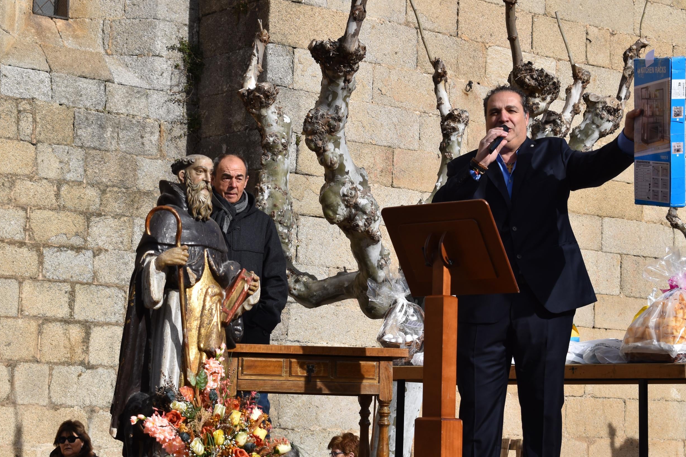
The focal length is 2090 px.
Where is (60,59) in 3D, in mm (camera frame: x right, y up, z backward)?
(-1869, 1120, -13869)

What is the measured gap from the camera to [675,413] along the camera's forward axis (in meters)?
16.7

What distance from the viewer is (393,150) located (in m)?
14.4

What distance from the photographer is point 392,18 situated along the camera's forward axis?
1451cm

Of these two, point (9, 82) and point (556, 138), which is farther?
point (9, 82)

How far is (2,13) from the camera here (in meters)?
13.6

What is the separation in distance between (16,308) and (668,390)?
19.5 ft

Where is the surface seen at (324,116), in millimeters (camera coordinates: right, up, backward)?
(-95, 588, -11004)

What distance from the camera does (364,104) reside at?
46.5 ft

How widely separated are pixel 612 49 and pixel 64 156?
5.16 m

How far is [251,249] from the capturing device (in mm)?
9562

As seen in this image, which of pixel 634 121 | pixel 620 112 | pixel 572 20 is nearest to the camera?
pixel 634 121

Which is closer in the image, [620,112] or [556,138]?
[556,138]

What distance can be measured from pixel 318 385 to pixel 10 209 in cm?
497

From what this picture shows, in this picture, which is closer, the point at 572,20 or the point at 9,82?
the point at 9,82

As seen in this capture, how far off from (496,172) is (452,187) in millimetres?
161

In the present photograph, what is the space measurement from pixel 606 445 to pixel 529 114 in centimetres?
602

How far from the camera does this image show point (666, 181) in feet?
20.8

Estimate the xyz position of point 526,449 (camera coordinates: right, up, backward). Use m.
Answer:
(0.60, -0.72, -6.79)

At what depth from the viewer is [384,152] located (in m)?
14.3

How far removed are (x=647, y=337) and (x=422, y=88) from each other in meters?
7.05

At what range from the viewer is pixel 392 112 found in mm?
14457

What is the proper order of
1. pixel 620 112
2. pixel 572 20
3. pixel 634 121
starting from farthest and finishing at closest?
pixel 572 20 > pixel 620 112 > pixel 634 121
